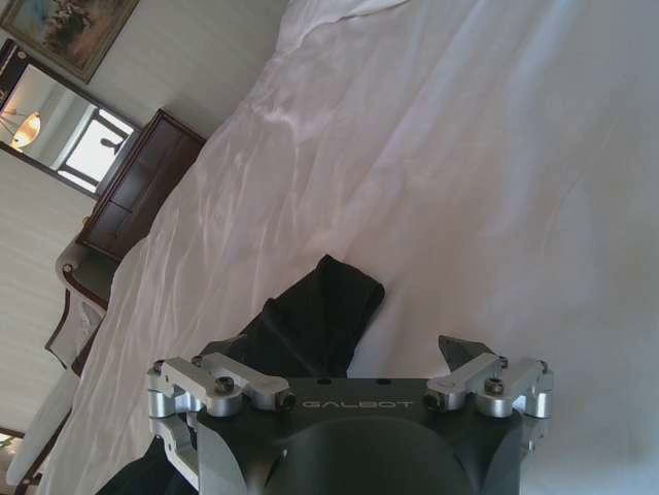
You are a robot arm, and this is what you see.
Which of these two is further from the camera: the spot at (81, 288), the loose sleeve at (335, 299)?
spot at (81, 288)
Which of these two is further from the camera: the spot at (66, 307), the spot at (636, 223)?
spot at (66, 307)
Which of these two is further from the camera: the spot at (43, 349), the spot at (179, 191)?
spot at (43, 349)
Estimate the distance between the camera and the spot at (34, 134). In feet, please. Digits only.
9.9
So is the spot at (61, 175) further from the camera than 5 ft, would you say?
yes
